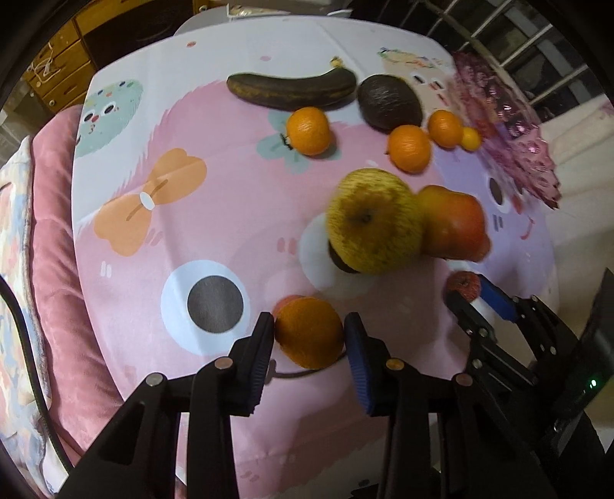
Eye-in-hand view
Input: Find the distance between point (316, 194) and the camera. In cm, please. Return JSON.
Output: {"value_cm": 18.3}
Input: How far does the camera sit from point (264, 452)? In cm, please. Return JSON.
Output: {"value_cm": 14.8}
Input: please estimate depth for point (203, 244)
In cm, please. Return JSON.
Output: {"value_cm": 16.1}
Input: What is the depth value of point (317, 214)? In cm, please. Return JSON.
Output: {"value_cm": 18.1}
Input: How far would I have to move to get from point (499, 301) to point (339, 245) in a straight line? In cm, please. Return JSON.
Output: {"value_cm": 15.8}
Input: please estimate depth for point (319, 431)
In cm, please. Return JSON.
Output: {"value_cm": 16.0}
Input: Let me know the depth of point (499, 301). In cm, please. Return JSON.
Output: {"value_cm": 15.5}
